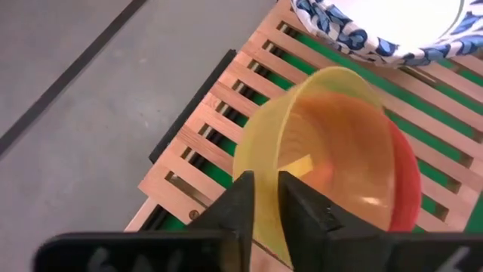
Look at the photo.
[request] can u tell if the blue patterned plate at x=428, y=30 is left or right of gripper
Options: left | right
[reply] right
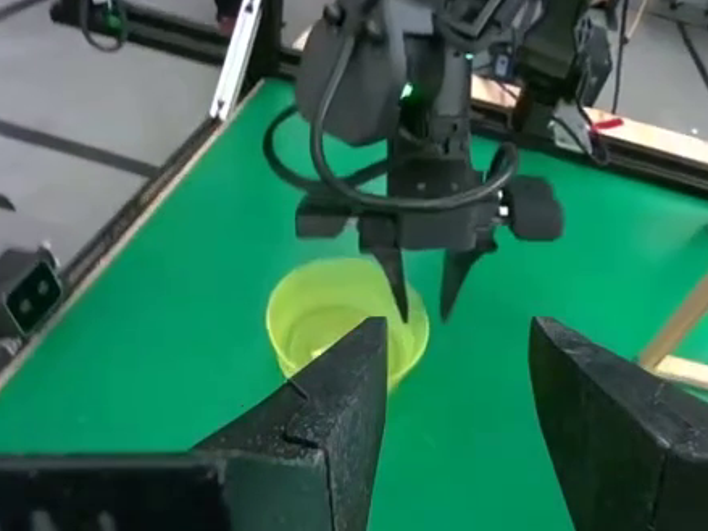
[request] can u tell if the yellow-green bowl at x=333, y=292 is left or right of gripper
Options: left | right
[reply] left
